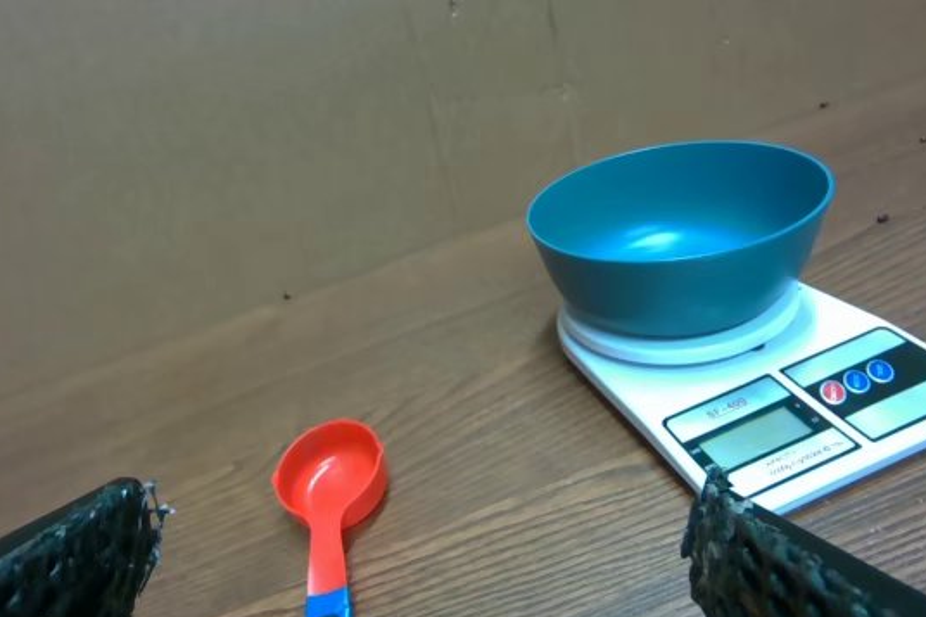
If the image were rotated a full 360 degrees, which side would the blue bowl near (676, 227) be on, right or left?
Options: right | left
right
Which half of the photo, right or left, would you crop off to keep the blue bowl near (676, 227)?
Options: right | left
left
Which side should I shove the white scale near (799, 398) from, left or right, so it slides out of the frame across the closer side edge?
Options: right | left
left
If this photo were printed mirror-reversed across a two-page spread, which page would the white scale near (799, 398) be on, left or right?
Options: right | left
left
